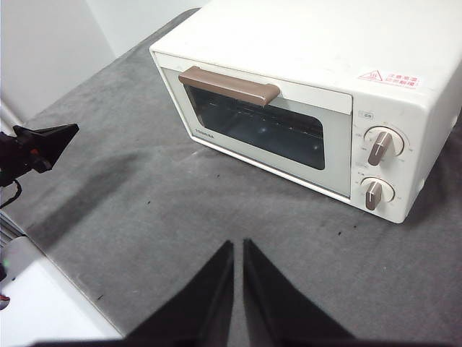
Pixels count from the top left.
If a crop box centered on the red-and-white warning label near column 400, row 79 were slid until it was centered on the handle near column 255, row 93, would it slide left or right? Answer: Left
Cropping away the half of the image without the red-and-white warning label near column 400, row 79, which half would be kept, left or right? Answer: Right
